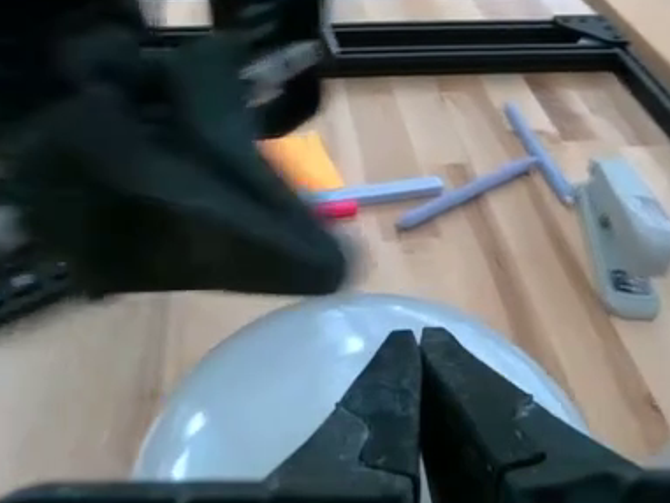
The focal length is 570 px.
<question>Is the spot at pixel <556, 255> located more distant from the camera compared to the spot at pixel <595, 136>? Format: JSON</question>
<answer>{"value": false}</answer>
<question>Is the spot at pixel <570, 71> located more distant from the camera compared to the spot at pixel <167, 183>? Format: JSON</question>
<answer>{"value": true}</answer>
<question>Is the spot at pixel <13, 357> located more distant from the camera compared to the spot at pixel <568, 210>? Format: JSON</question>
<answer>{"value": false}</answer>
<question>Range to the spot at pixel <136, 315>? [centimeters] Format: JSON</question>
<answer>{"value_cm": 29.2}</answer>
